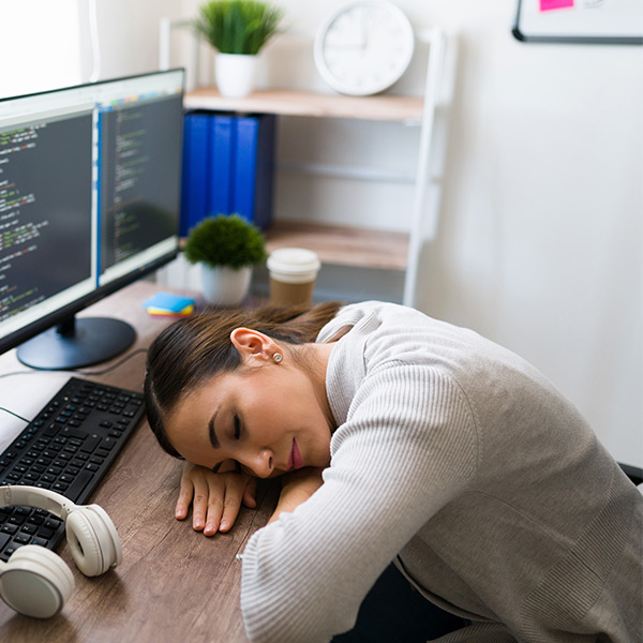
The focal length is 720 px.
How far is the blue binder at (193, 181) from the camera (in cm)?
195.9
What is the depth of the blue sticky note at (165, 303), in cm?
158.8
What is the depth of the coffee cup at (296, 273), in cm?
156.8
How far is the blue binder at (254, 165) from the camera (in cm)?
196.1
